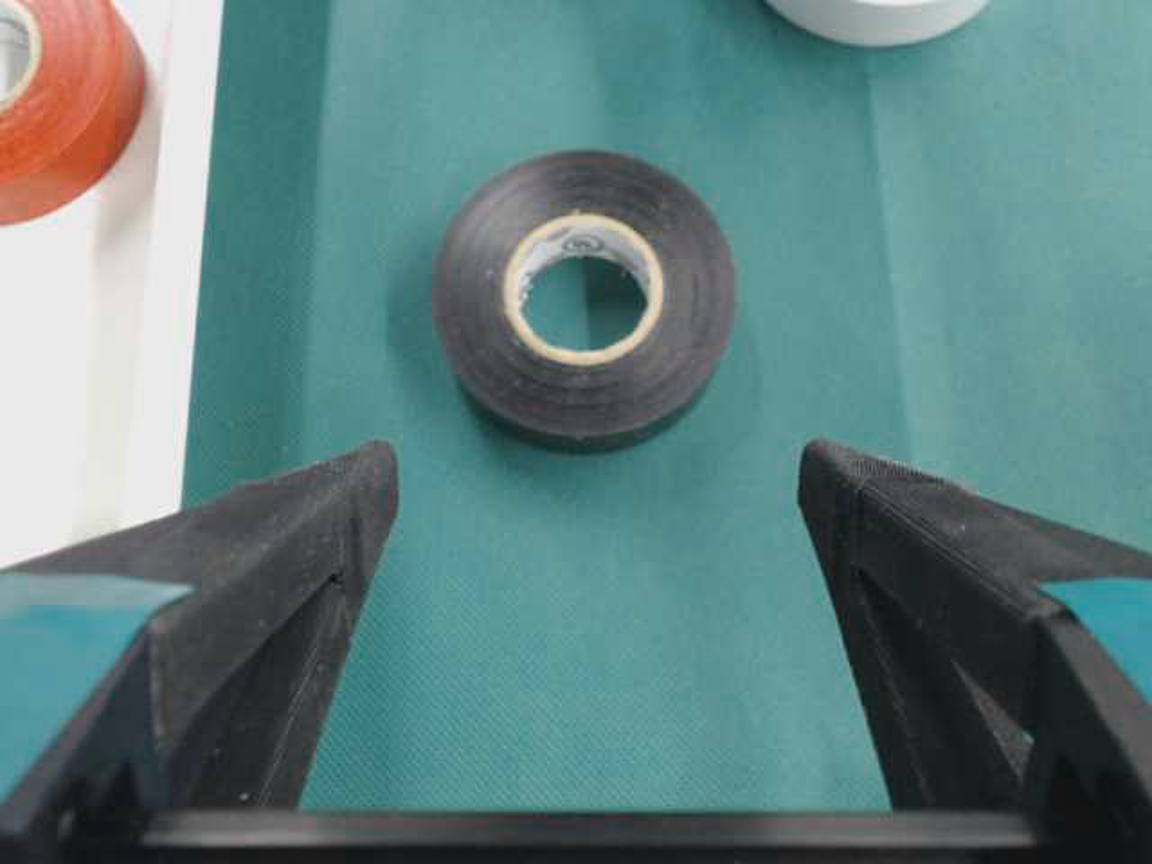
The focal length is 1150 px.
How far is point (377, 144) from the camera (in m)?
0.293
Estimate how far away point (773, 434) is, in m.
0.271
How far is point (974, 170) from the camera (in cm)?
28.8
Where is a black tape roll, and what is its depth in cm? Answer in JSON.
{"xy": [562, 206], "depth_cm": 26.7}
